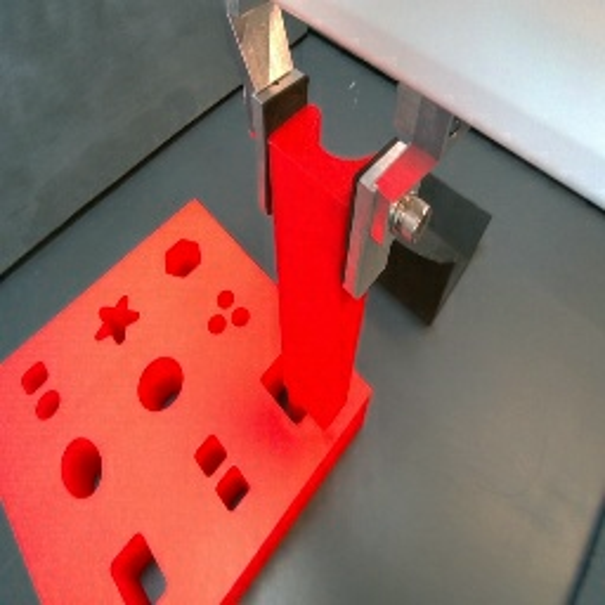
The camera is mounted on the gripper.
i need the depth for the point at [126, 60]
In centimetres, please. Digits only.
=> 44.7
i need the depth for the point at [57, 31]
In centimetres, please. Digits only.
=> 40.9
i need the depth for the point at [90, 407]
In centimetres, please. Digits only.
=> 27.9
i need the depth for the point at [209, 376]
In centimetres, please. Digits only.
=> 28.7
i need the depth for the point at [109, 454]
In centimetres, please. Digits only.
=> 26.4
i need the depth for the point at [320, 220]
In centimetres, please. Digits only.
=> 12.9
